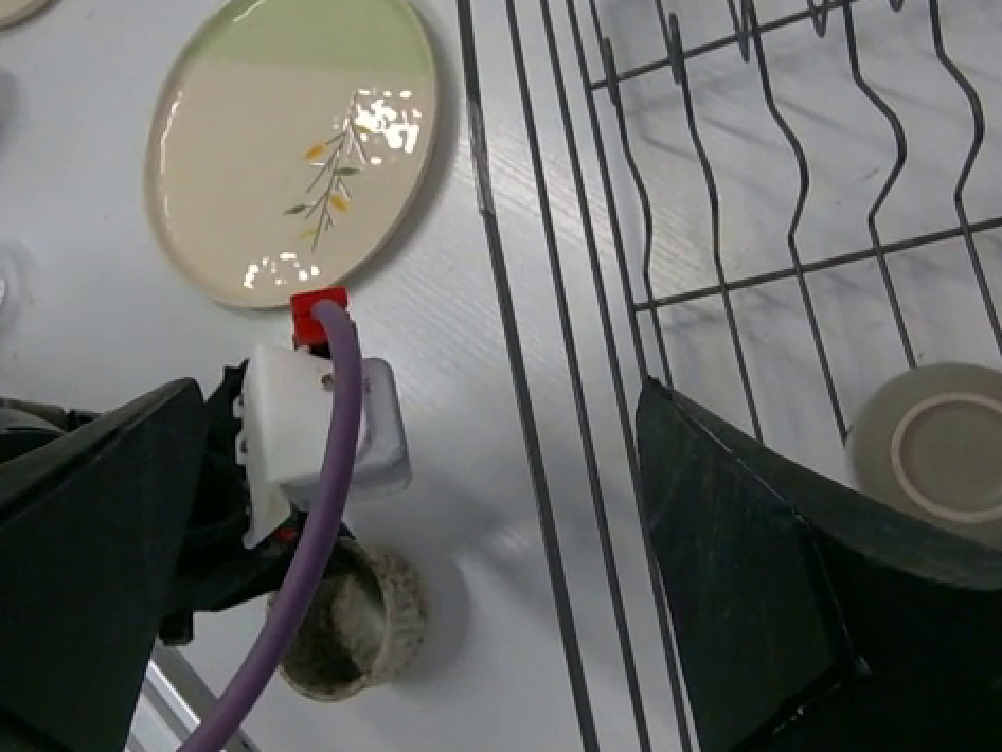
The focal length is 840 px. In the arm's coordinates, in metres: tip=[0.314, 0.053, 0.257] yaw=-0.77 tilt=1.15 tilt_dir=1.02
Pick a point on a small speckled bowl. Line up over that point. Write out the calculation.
Small speckled bowl: at (361, 632)
Where the gripper would land: (684, 453)
Error right in the picture ~ -0.160 m
Error up in the picture ~ -0.085 m
Picture right, in the arm's axes = (cos(yaw), sin(yaw)) = (cos(-0.77), sin(-0.77)) = (0.718, -0.696)
Picture up, in the arm's axes = (-sin(yaw), cos(yaw)) = (0.696, 0.718)
Move = error right * picture right + error up * picture up = -0.160 * (0.718, -0.696) + (-0.085) * (0.696, 0.718) = (-0.174, 0.050) m
Target = tip + move = (0.314, 0.053) + (-0.174, 0.050) = (0.140, 0.103) m
Length of the move = sqrt((-0.174)**2 + 0.050**2) = 0.181 m
Already lined up (within 0.02 m)? 0.181 >= 0.02, so no
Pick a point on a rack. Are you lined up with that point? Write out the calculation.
Rack: at (799, 159)
Where the gripper would land: (684, 453)
Error right in the picture ~ 0.058 m
Error up in the picture ~ 0.124 m
Picture right, in the arm's axes = (cos(yaw), sin(yaw)) = (cos(-0.77), sin(-0.77)) = (0.718, -0.696)
Picture up, in the arm's axes = (-sin(yaw), cos(yaw)) = (0.696, 0.718)
Move = error right * picture right + error up * picture up = 0.058 * (0.718, -0.696) + 0.124 * (0.696, 0.718) = (0.128, 0.049) m
Target = tip + move = (0.314, 0.053) + (0.128, 0.049) = (0.442, 0.102) m
Length of the move = sqrt(0.128**2 + 0.049**2) = 0.137 m
Lined up (within 0.02 m)? 0.137 >= 0.02, so no
